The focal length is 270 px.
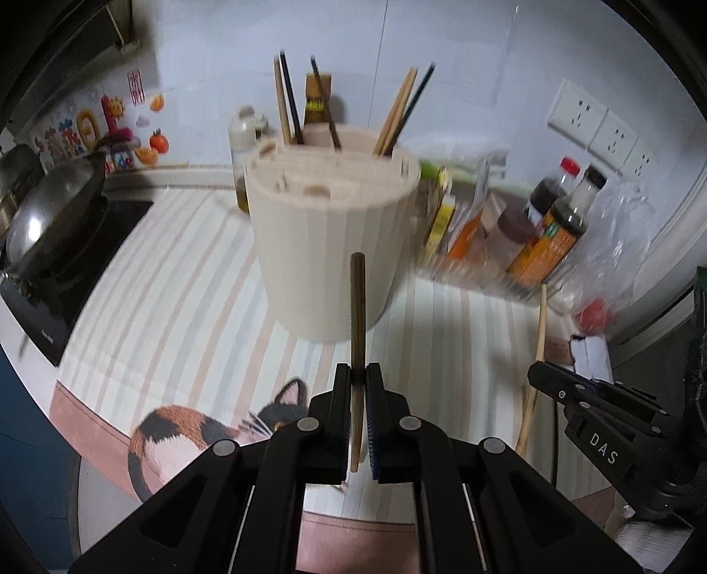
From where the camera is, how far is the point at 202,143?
0.401 metres

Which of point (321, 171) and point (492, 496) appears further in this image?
point (321, 171)

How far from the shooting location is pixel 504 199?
36.7 cm

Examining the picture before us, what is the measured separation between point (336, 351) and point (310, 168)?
214 mm

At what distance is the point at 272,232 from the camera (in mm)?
194

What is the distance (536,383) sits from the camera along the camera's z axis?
0.156 meters

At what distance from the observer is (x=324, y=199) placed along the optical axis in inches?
6.62

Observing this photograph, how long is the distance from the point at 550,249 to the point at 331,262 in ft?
1.024

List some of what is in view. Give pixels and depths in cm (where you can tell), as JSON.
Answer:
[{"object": "cream utensil holder", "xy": [332, 252], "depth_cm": 19.5}, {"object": "stove", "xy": [121, 224]}, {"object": "dark wooden chopstick", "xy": [357, 309], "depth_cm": 12.8}]

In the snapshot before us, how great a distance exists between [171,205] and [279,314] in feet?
1.250

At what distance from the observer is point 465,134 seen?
0.330m

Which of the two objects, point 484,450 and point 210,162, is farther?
point 210,162

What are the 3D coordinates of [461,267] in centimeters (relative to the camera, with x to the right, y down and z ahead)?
(15.4, -4.8, 37.0)

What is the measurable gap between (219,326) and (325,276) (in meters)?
0.195

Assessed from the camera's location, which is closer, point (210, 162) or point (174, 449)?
point (174, 449)

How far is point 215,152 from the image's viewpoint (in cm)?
42.0

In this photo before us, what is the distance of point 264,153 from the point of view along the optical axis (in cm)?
19.5

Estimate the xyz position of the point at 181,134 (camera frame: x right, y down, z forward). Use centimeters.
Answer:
(-34.5, -32.9, 38.0)
